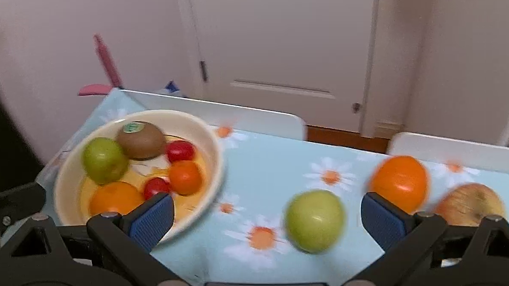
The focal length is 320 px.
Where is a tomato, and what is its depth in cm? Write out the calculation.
Position in the image: (183, 173)
Edge pixels: (181, 160), (189, 195)
Size in the image = √((189 - 181)² + (195 - 160)²) = 36 px
Actual size ≈ 3.6 cm
Distance from the camera = focal length × actual size / size in the image = 320 × 3.6 / 36 = 32.0 cm
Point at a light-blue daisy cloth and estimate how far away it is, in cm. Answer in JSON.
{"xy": [238, 242], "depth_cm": 28.6}
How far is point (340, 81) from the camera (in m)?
1.323
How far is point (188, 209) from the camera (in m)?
0.310
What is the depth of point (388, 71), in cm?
121.9
